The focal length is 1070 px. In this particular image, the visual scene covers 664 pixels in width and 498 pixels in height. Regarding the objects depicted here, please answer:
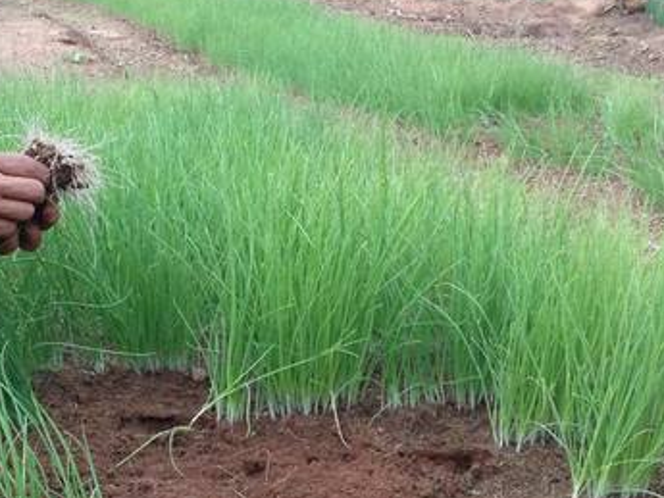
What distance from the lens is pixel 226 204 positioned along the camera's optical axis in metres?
1.79

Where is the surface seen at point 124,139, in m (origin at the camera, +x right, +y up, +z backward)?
(-0.47, 0.25, -2.41)

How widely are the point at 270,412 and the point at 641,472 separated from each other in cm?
56

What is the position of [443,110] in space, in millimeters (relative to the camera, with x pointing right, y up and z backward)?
(410, 511, -3983)

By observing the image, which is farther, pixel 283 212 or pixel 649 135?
pixel 649 135

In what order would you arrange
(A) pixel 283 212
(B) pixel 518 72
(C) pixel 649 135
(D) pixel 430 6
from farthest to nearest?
(D) pixel 430 6, (B) pixel 518 72, (C) pixel 649 135, (A) pixel 283 212

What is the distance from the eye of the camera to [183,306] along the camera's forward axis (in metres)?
1.75

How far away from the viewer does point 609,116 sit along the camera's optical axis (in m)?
3.90

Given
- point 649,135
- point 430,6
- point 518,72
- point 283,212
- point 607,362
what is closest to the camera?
point 607,362

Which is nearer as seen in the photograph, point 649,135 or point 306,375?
point 306,375

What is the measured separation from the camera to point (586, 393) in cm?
150

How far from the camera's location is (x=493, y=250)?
1735mm

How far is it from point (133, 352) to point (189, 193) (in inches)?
13.1

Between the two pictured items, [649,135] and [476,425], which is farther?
[649,135]

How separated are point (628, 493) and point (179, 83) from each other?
267 cm

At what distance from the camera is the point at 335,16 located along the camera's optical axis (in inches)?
269

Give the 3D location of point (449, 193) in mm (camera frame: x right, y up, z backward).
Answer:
(214, 102, -1981)

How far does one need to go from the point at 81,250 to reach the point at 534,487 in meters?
0.82

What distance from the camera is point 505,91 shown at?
436 cm

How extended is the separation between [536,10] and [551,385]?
755cm

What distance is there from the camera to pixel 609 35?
745 cm

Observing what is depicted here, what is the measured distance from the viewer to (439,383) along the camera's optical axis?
1.72 meters

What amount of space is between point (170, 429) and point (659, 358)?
700mm
